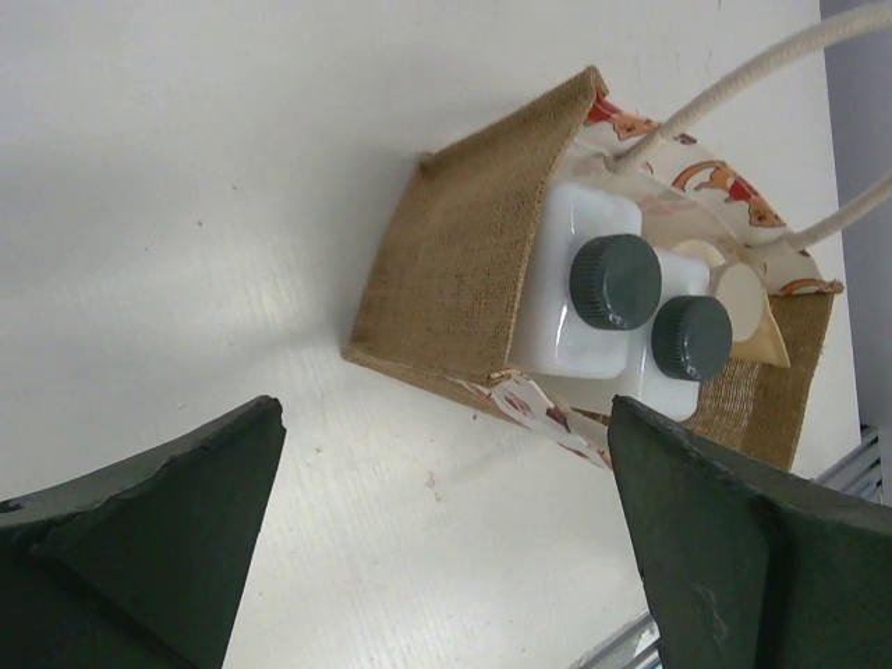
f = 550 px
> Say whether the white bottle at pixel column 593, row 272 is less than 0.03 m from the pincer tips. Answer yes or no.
no
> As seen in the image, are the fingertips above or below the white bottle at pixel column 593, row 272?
The fingertips appear below the white bottle at pixel column 593, row 272 in the image.
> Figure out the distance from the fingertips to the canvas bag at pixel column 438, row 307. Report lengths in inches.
Around 4.5 in, I'd say.
